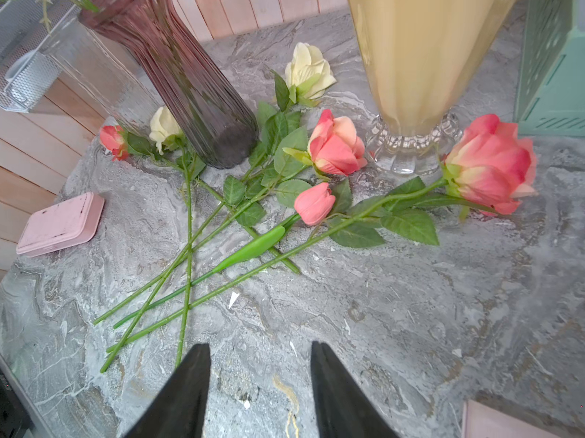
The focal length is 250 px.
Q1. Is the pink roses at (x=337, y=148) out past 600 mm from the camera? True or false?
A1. False

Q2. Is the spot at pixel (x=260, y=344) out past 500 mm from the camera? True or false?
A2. False

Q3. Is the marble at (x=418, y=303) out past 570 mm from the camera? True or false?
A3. False

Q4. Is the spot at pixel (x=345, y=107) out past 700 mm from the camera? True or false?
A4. False

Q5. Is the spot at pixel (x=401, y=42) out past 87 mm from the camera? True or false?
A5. True

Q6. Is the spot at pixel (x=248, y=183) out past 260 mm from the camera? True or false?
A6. True

